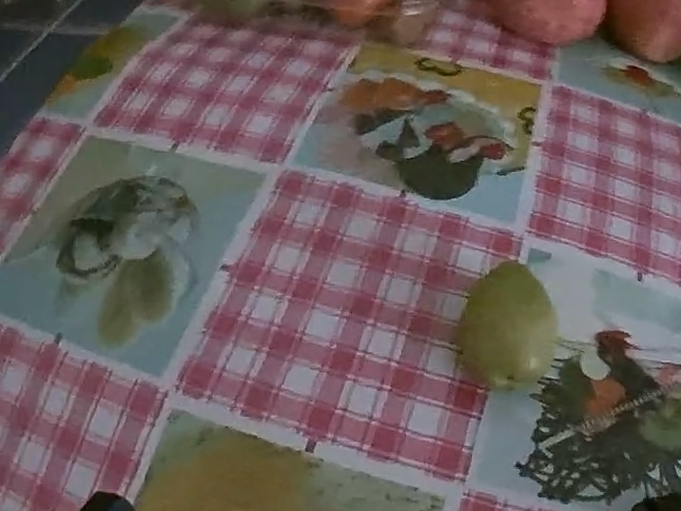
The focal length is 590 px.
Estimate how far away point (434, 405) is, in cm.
23.4
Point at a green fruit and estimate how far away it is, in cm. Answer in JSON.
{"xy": [505, 336], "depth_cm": 21.4}
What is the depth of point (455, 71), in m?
0.327
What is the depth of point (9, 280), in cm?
24.8
